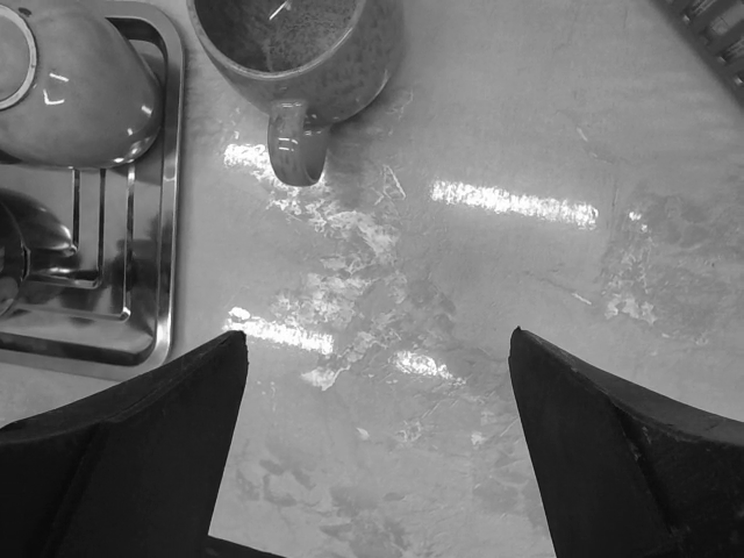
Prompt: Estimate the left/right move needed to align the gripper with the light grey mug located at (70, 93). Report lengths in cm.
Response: 16.3 centimetres left, more or less.

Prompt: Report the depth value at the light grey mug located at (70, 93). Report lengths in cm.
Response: Close to 23.8 centimetres.

